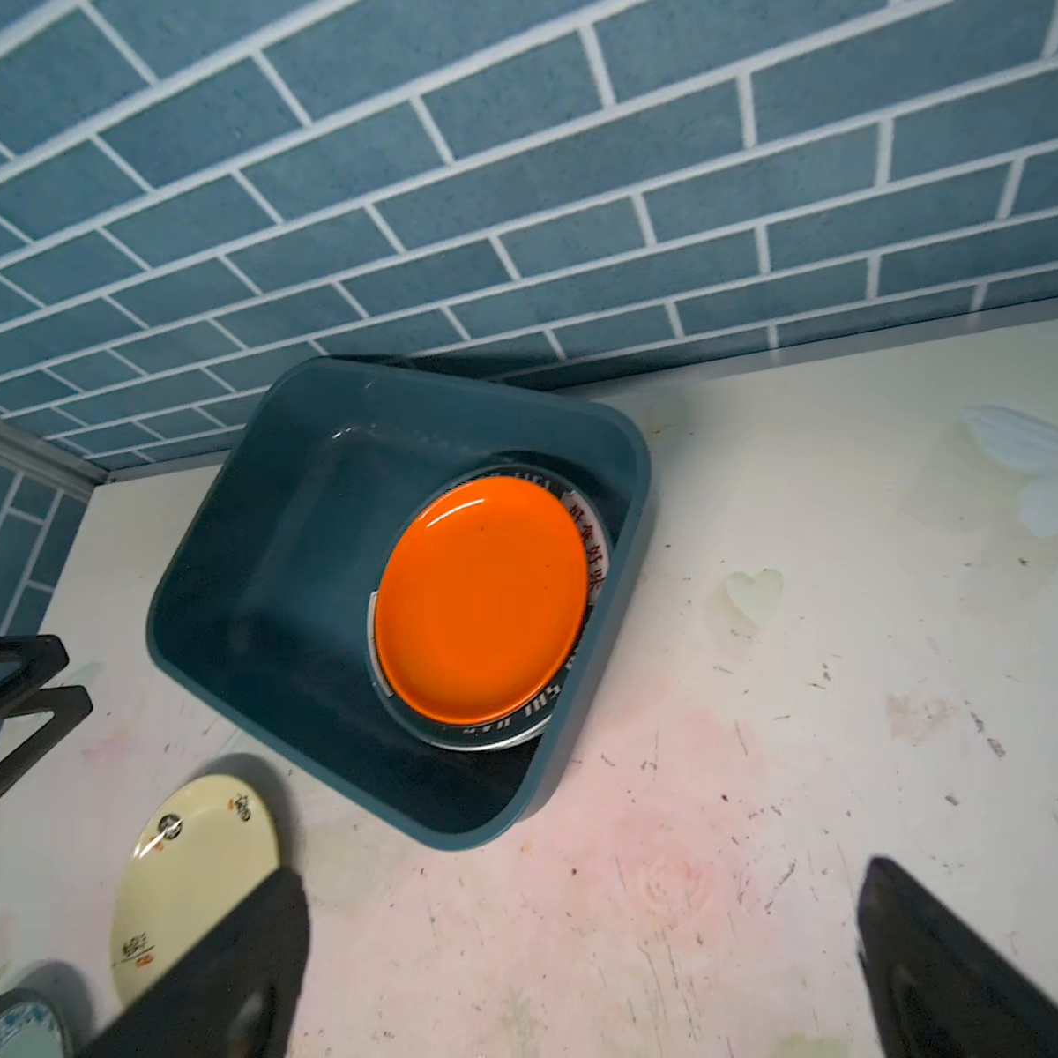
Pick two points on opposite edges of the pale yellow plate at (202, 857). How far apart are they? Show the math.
Actual size ≈ 13.9 cm
Edges: (111, 937), (258, 799)
Size in the image = √((258 − 111)² + (937 − 799)²) = 202 px
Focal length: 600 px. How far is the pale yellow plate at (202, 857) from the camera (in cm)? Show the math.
Distance = focal length × actual size ÷ size in the image = 600 × 13.9 ÷ 202 = 41.3 cm
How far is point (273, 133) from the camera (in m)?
0.319
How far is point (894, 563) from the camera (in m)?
0.337
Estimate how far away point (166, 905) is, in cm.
43.2
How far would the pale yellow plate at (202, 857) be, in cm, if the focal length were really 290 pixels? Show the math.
Distance = focal length × actual size ÷ size in the image = 290 × 13.9 ÷ 202 = 20.0 cm
